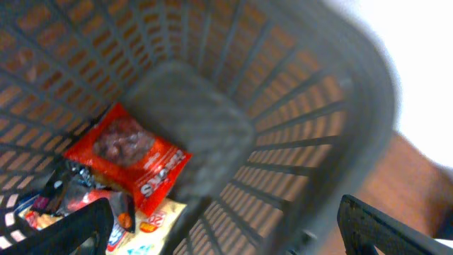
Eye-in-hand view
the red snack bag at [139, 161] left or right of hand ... left
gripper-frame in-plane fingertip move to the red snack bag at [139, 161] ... left 13.4 cm / down 12.7 cm
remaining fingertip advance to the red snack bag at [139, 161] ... 21.9 cm
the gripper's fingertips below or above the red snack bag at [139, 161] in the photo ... below
